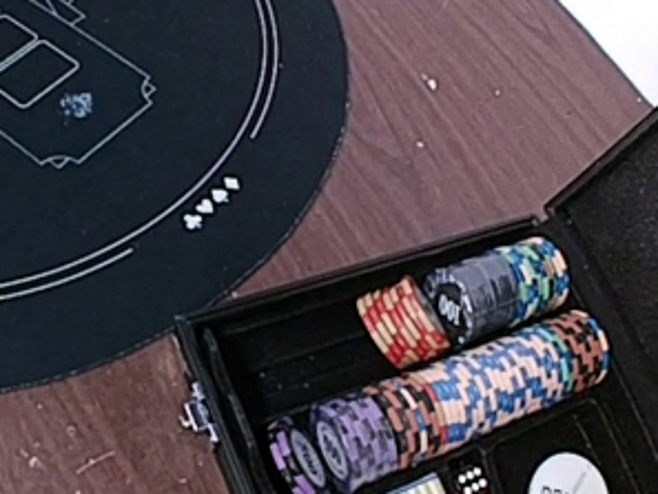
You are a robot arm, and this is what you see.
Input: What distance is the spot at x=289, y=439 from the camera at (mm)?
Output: Approximately 299 millimeters
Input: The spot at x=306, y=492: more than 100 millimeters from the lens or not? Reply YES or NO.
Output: YES
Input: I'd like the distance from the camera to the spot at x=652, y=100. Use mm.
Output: Approximately 550 millimeters
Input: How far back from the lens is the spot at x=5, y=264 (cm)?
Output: Approximately 33.9 centimeters
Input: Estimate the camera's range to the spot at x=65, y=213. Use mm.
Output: Approximately 361 millimeters
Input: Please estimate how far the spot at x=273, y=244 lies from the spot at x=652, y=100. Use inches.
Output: Approximately 13.7 inches
